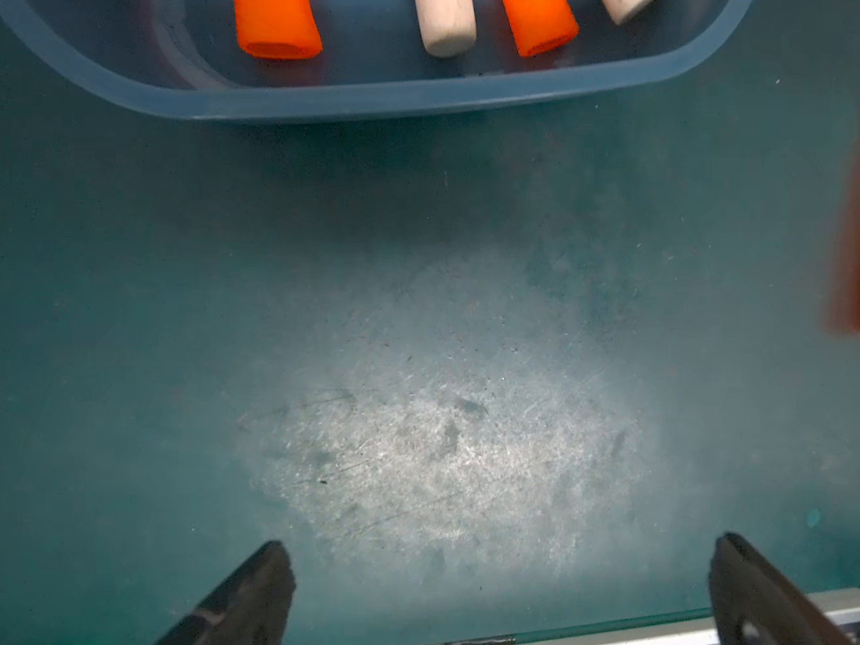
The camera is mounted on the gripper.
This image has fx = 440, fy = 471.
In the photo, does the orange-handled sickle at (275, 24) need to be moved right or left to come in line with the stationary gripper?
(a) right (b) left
a
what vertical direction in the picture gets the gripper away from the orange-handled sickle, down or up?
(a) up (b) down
b
